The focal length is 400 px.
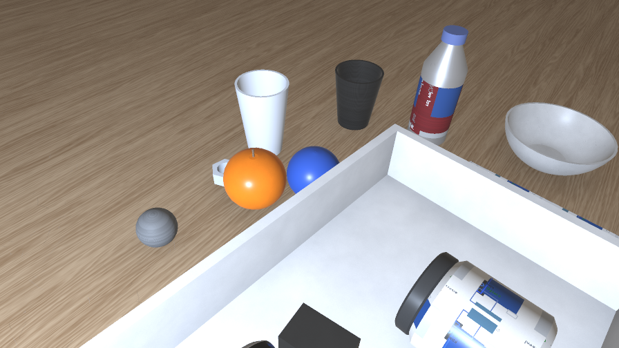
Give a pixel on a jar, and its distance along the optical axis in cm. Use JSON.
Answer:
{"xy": [470, 311], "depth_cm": 30.6}

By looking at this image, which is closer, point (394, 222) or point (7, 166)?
point (394, 222)

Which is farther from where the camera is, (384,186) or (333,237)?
(384,186)

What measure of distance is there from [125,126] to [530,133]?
60.5 cm

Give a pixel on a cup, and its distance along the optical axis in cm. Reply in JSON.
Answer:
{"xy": [356, 94], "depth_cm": 56.2}

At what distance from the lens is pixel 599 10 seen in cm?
101.9

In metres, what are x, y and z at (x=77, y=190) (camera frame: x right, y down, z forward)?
(-0.288, 0.020, 0.503)

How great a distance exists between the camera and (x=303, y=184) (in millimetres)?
463

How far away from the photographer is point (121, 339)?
0.985ft

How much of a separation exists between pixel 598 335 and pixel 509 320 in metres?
0.159

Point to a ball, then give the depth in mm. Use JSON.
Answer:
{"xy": [156, 227], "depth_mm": 417}

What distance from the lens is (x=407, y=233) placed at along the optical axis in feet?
1.529

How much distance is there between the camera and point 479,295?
0.312 meters

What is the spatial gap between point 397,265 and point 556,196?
252 mm

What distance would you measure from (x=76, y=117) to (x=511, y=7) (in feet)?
3.290

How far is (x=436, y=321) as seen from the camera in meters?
0.313

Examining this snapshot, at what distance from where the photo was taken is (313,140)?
0.592 meters

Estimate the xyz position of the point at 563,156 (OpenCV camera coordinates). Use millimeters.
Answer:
(363, -25, 578)

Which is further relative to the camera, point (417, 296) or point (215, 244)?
point (215, 244)

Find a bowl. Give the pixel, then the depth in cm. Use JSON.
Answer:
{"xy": [558, 139], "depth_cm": 59.6}

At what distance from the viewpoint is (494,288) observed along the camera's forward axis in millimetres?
319
